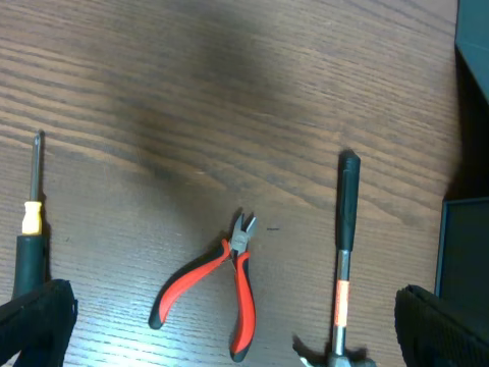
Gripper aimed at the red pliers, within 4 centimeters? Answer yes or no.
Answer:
no
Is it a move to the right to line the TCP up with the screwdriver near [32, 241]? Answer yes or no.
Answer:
no
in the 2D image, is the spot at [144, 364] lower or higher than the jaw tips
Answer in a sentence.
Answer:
The spot at [144, 364] is lower in the 2D image.
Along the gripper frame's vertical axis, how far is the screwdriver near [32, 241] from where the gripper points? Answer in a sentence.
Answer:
For the arm to point straight at the screwdriver near [32, 241], its up/down shift in the gripper's frame is 6.2 centimeters down.
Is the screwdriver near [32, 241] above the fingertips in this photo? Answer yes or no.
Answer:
Yes.
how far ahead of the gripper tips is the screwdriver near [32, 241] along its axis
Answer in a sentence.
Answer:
To be level with the screwdriver near [32, 241], the gripper must still advance 11.3 centimeters.
